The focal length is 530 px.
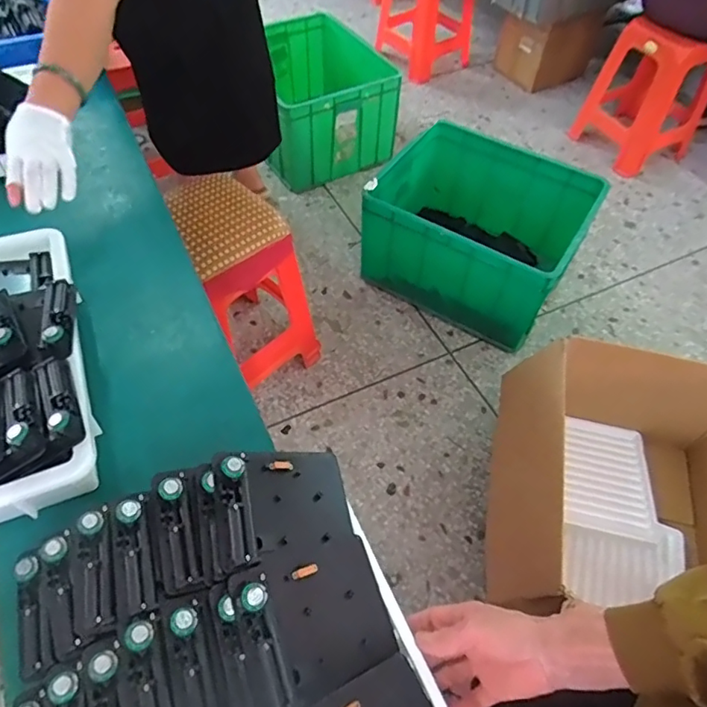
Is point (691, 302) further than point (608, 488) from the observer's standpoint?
Yes

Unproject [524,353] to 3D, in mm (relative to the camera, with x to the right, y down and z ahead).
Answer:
(551, 1, 1695)

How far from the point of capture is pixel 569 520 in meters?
1.286

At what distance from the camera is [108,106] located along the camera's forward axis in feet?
3.450

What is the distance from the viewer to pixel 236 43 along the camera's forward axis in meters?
1.242

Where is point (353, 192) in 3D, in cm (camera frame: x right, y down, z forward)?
(-0.2, -67.7, 220.9)

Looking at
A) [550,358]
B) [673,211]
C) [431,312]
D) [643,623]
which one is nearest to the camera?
[643,623]

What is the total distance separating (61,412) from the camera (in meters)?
0.511

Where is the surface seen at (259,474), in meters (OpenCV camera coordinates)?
(-0.090, 0.116, 0.505)

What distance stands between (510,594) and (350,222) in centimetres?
145.7

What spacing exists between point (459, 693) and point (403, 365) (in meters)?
1.217

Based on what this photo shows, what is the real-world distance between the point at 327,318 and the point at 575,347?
0.833 metres

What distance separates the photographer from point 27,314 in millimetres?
631

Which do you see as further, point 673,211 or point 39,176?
point 673,211

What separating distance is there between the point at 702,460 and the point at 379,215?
109.8 cm

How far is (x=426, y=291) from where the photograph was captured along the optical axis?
1758mm

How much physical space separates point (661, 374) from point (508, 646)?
1.002 metres

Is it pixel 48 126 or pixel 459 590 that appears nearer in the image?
pixel 48 126

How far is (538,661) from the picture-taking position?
1.373ft

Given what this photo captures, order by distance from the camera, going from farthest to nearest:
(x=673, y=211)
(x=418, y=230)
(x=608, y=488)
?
(x=673, y=211)
(x=418, y=230)
(x=608, y=488)

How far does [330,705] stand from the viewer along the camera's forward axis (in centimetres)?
42.7

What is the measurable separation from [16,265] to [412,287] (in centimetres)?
127.1

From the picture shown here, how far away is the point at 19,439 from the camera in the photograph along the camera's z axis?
49.0cm
